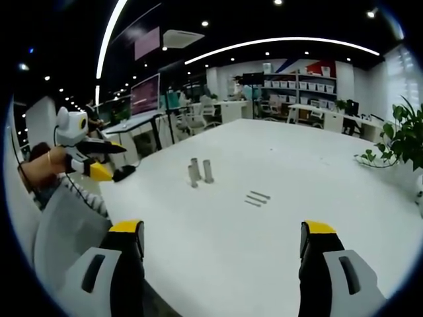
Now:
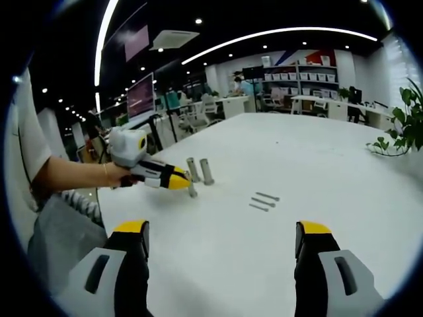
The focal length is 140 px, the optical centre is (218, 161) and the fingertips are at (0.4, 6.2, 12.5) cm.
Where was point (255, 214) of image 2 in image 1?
[249, 210]
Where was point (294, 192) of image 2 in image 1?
[284, 193]
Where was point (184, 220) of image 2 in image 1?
[184, 213]
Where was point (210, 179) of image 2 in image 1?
[210, 178]
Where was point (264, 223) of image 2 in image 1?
[257, 219]
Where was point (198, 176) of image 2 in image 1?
[200, 175]
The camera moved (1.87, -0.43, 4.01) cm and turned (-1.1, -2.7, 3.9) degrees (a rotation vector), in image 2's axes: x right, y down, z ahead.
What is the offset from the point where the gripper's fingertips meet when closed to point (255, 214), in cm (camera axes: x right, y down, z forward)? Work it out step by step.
In image 1: (249, 210)
Lens distortion: small
Without the rotation = (249, 210) rotated by (1.1, 2.7, -3.9) degrees = (259, 205)
Disparity in y = 205 - 214 = -9 px, too small to triangulate
Depth by eye ~ 23.9 cm
Right of the camera ~ 6.8 cm
Down from the camera ~ 9.7 cm
Offset = (right, down, depth) - fingertips = (6.8, 9.7, 23.9) - (0.4, 6.2, 12.5) = (6.4, 3.5, 11.4) cm
Is that point where the fingertips would close? no
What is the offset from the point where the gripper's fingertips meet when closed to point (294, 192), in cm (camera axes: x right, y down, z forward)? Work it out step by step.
In image 1: (284, 193)
Lens distortion: too large to triangulate
Depth by eye ~ 26.2 cm
Right of the camera ~ 16.3 cm
Down from the camera ~ 6.6 cm
Offset = (right, down, depth) - fingertips = (16.3, 6.6, 26.2) - (0.4, 6.2, 12.5) = (15.9, 0.4, 13.7) cm
Is that point where the fingertips would close? no
